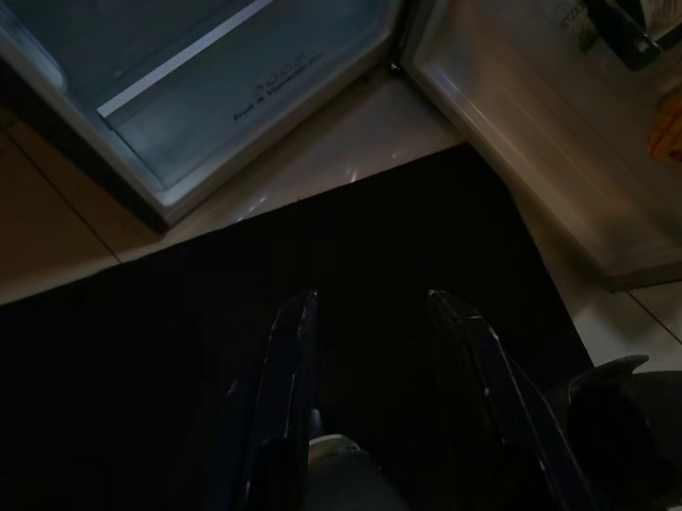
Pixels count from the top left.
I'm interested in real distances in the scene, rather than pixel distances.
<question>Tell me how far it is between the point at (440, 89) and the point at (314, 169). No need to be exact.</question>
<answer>26 centimetres</answer>
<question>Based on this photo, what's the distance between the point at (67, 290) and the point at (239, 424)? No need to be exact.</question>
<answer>73 centimetres</answer>
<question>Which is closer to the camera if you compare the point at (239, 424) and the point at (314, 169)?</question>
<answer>the point at (239, 424)</answer>
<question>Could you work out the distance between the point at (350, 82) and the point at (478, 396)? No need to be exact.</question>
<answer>78 centimetres</answer>
